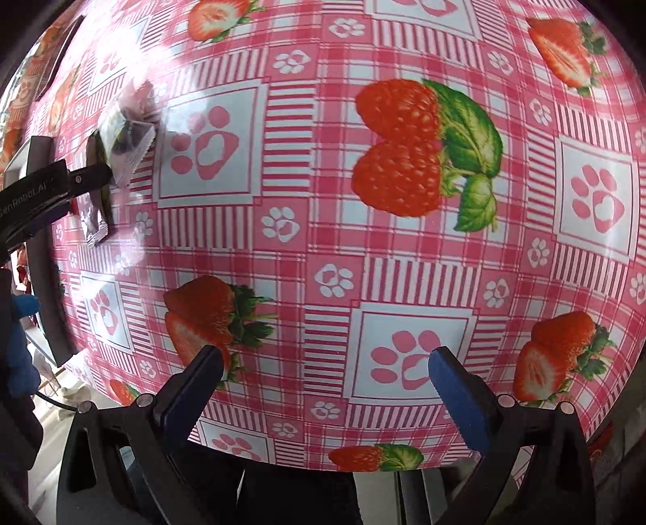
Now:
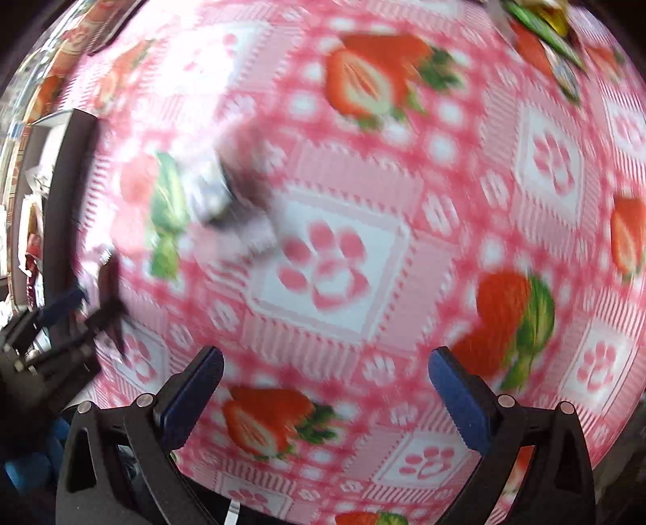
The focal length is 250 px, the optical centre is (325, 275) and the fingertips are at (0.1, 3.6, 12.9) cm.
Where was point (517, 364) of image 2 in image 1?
[468, 190]
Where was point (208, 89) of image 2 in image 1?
[117, 74]
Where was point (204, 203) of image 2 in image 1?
[113, 138]
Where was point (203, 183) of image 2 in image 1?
[113, 127]
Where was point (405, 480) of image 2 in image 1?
[390, 392]
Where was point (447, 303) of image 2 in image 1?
[320, 123]
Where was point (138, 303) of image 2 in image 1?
[93, 255]
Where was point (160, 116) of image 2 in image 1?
[91, 108]
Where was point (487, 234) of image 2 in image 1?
[350, 62]
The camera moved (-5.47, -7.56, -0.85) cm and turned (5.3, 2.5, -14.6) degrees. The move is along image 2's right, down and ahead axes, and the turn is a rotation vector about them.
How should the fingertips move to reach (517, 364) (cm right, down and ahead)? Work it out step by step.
Same point in image 1: (468, 190)
Lens distortion: too large to triangulate
Depth by eye: about 12.7 cm
Right of the camera: about 13.3 cm
Down from the camera: about 6.2 cm
From the fingertips = (right, down, depth) - fingertips = (13.3, 6.2, 12.7) - (0.1, 3.6, 12.9) = (13.2, 2.6, -0.2) cm
Between the fingers? no
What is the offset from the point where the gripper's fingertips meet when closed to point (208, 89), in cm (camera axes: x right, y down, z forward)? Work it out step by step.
Same point in image 1: (117, 74)
Lens distortion: too large to triangulate
Depth by eye: about 11.5 cm
Right of the camera: about -7.5 cm
Down from the camera: about -12.0 cm
From the fingertips = (right, down, depth) - fingertips = (-7.5, -12.0, 11.5) - (0.1, 3.6, 12.9) = (-7.6, -15.6, -1.4) cm
Between the fingers? no
